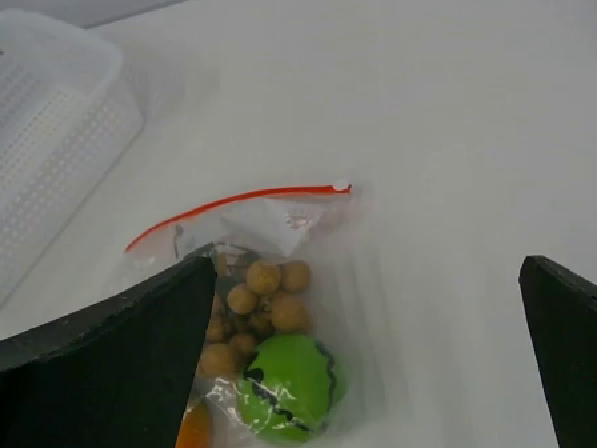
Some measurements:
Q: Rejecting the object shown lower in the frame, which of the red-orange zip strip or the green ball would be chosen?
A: the red-orange zip strip
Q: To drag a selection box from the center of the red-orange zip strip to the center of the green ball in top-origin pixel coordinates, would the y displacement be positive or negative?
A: positive
